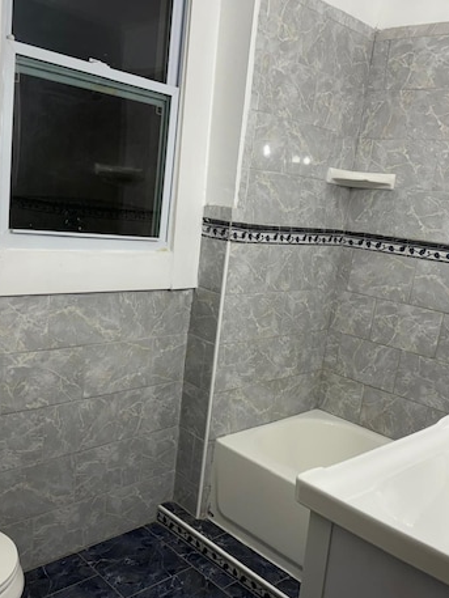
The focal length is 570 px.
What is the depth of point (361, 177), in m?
2.465
